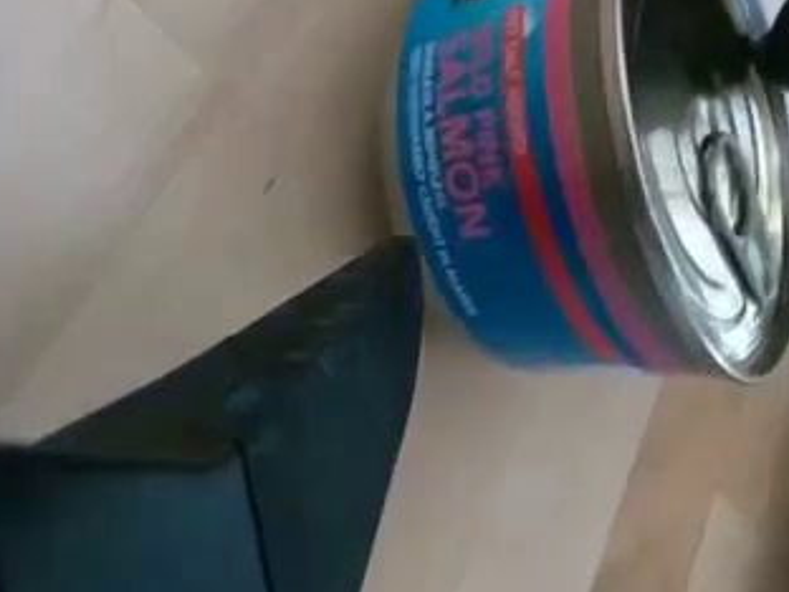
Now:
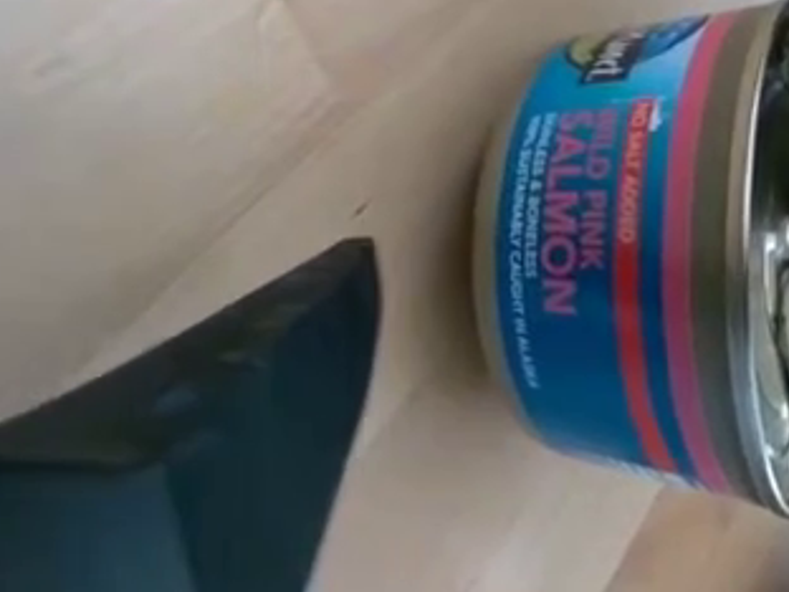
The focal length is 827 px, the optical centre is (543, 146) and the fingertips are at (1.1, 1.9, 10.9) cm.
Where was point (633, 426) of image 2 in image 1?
[573, 331]
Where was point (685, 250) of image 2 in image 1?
[576, 150]
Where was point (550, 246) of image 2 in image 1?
[453, 173]
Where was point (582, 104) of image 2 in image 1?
[460, 26]
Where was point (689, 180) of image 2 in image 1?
[567, 80]
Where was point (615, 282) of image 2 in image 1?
[520, 195]
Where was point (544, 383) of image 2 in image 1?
[481, 308]
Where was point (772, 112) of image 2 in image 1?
out of view
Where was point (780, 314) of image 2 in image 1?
[707, 192]
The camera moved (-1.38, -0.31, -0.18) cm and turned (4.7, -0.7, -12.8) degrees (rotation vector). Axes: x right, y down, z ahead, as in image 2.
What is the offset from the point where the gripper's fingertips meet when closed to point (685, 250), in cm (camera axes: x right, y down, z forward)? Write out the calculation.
Match in image 1: (576, 150)
Lens distortion: small
Without the rotation = (576, 150) rotated by (-4.7, 0.7, 12.8) degrees = (577, 226)
Parallax in x = 577 − 685 = -108 px
Pixels from centre = 577 − 543 = 34 px
Depth = (focal length × move right − pixels from centre × move ahead) / parallax = (827 × (-1.38) − 34 × (-0.18)) / (-108) = (-1141.26 − (-6.12)) / (-108) = -1135.14 / (-108) = 10.5 cm
Right of the camera = (x − centre x) × depth / focal length = (685 − 543) × 10.5 / 827 = 1.8 cm
Down from the camera = (y − centre y) × depth / focal length = (250 − 146) × 10.5 / 827 = 1.3 cm
From the fingertips = (right, down, depth) − fingertips = (1.8, 1.3, 10.5) − (1.1, 1.9, 10.9) = (0.7, -0.6, -0.4) cm
Between the fingers? yes
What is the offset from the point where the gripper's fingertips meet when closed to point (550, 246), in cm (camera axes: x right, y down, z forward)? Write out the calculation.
Match in image 1: (453, 173)
Lens distortion: small
Without the rotation = (453, 173) rotated by (-4.7, 0.7, 12.8) degrees = (451, 221)
Parallax in x = 451 − 550 = -99 px
Pixels from centre = 451 − 543 = -92 px
Depth = (focal length × move right − pixels from centre × move ahead) / parallax = (827 × (-1.38) − (-92) × (-0.18)) / (-99) = (-1141.26 − 16.56) / (-99) = -1157.82 / (-99) = 11.7 cm
Right of the camera = (x − centre x) × depth / focal length = (550 − 543) × 11.7 / 827 = 0.1 cm
Down from the camera = (y − centre y) × depth / focal length = (246 − 146) × 11.7 / 827 = 1.4 cm
From the fingertips = (right, down, depth) − fingertips = (0.1, 1.4, 11.7) − (1.1, 1.9, 10.9) = (-1.0, -0.5, 0.8) cm
Between the fingers? maybe
